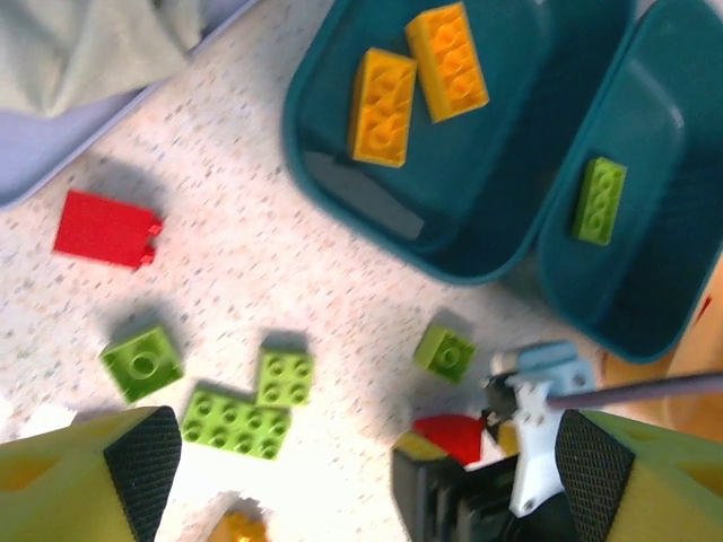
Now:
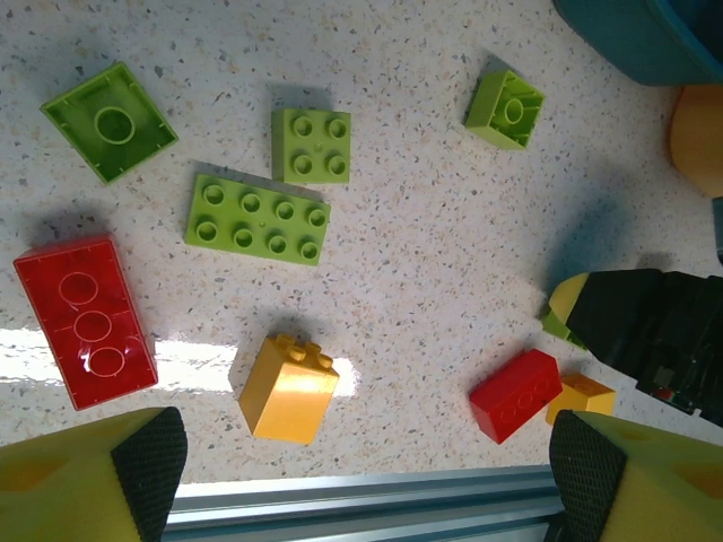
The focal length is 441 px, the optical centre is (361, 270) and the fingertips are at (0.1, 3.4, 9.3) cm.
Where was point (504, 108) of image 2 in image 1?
[444, 352]
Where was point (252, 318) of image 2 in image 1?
[216, 498]
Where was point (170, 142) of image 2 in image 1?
[177, 379]
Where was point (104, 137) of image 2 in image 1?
[134, 373]
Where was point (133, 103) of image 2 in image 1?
[159, 352]
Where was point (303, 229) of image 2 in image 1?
[267, 435]
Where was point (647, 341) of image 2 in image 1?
out of view
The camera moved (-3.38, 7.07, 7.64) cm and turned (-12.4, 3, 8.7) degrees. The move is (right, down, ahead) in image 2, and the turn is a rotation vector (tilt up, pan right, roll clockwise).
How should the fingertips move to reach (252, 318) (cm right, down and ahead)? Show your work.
In image 1: (216, 498)
Lens distortion: small
Without the rotation = (216, 498) rotated by (12.4, -3, -8.7) degrees = (231, 409)
Shift in y = 409 − 318 = 91 px
Pixels from centre = 409 − 270 = 139 px
Depth = (focal length × move down − pixels from centre × move ahead) / shift = (441 × 7.07 − 139 × 7.64) / 91 = (3117.87 − 1061.96) / 91 = 2055.91 / 91 = 22.6 cm
Right of the camera = (x − centre x) × depth / focal length = (252 − 361) × 22.6 / 441 = -5.6 cm
Down from the camera = (y − centre y) × depth / focal length = (318 − 270) × 22.6 / 441 = 2.5 cm
Offset = (right, down, depth) − fingertips = (-5.6, 2.5, 22.6) − (0.1, 3.4, 9.3) = (-5.7, -0.9, 13.3) cm
If I closed now, would that point be between the fingertips? no
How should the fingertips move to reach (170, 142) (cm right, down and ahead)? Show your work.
In image 1: (177, 379)
Lens distortion: small
Without the rotation = (177, 379) rotated by (12.4, -3, -8.7) degrees = (168, 311)
Shift in y = 311 − 142 = 169 px
Pixels from centre = 311 − 270 = 41 px
Depth = (focal length × move down − pixels from centre × move ahead) / shift = (441 × 7.07 − 41 × 7.64) / 169 = (3117.87 − 313.24) / 169 = 2804.63 / 169 = 16.6 cm
Right of the camera = (x − centre x) × depth / focal length = (170 − 361) × 16.6 / 441 = -7.2 cm
Down from the camera = (y − centre y) × depth / focal length = (142 − 270) × 16.6 / 441 = -4.8 cm
Offset = (right, down, depth) − fingertips = (-7.2, -4.8, 16.6) − (0.1, 3.4, 9.3) = (-7.3, -8.2, 7.3) cm
If I closed now, would that point be between the fingertips? no
